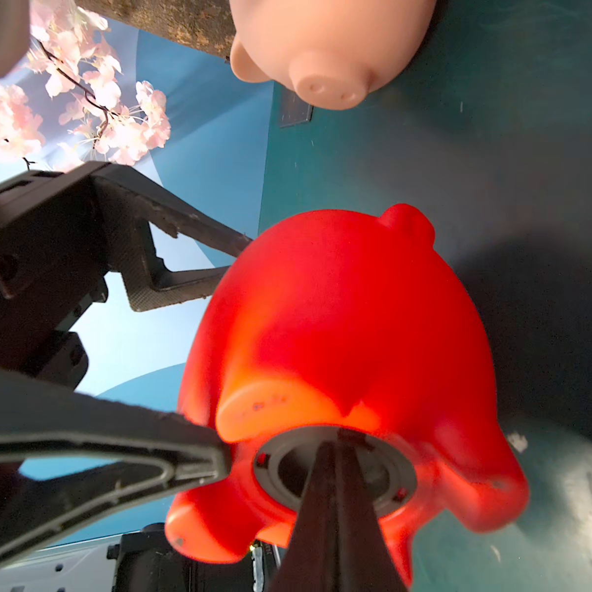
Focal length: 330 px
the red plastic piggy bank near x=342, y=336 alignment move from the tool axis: right by 0.1in / up by 1.6in
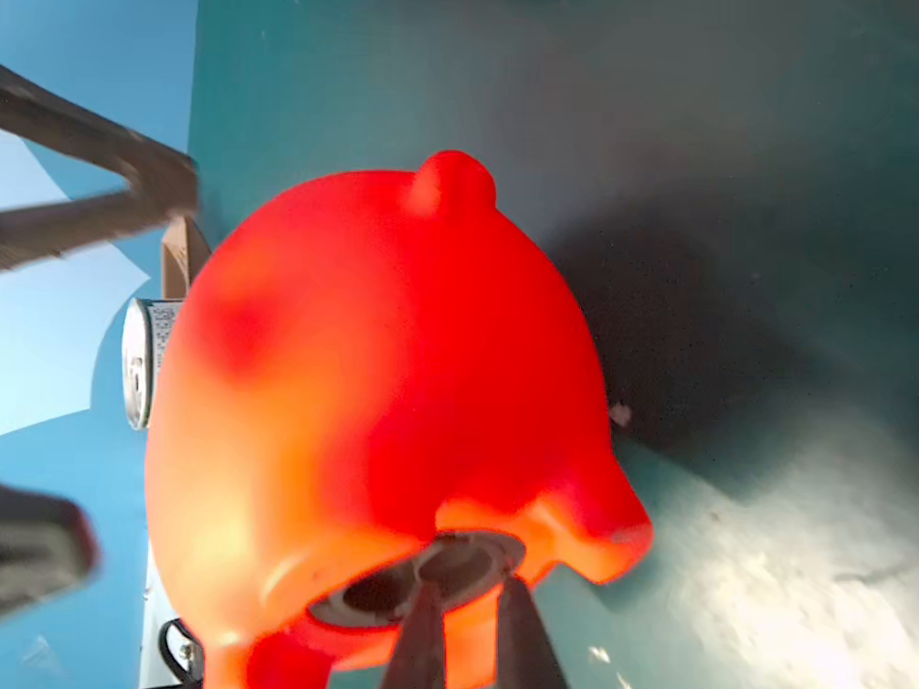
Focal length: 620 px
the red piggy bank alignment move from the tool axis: left by 0.4in / up by 0.9in
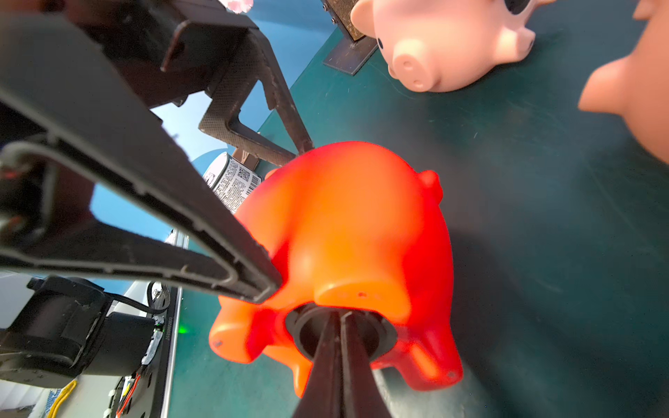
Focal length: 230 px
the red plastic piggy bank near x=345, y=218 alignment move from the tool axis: right by 0.1in / up by 1.7in
